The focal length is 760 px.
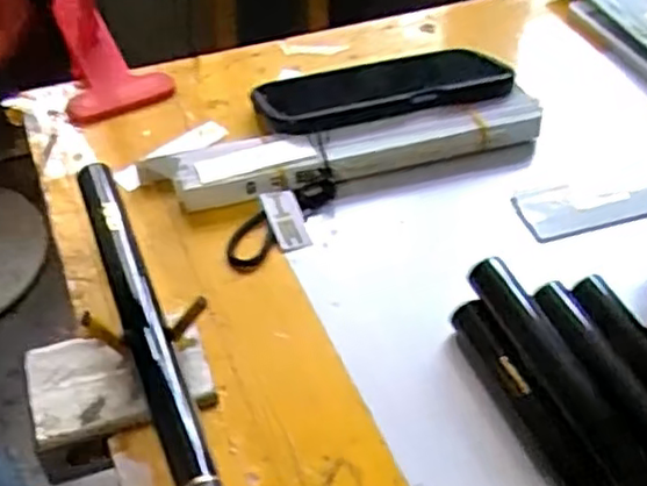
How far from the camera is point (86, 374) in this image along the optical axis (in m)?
0.354

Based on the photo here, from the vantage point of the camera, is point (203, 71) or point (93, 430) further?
point (203, 71)

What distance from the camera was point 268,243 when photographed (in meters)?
0.424

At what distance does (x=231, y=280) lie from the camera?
40.7 centimetres

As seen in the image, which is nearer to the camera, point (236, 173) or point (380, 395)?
point (380, 395)

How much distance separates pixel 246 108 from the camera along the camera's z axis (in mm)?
508

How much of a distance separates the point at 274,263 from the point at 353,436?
0.373 ft

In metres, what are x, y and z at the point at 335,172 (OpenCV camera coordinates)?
(0.007, -0.041, 0.449)

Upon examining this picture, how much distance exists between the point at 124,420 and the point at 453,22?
1.319 feet

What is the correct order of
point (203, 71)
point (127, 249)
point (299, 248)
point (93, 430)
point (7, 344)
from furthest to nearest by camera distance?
point (7, 344)
point (203, 71)
point (299, 248)
point (127, 249)
point (93, 430)

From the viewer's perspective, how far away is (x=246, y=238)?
426 mm

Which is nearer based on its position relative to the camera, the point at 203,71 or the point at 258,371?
the point at 258,371

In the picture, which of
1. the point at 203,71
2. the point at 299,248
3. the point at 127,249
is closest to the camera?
the point at 127,249

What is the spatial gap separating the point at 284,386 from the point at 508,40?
0.377m

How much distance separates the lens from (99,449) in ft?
1.148

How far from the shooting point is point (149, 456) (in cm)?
33.2

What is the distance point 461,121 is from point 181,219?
0.182m

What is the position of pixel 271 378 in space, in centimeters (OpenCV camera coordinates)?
(-2.5, 6.5, 36.3)

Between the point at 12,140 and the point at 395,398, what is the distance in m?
1.335

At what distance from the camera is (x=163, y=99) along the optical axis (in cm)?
51.9

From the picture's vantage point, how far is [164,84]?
20.62 inches

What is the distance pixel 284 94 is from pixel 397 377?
22.8 centimetres

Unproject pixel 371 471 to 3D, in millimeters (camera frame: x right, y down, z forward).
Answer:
(21, 99, 328)
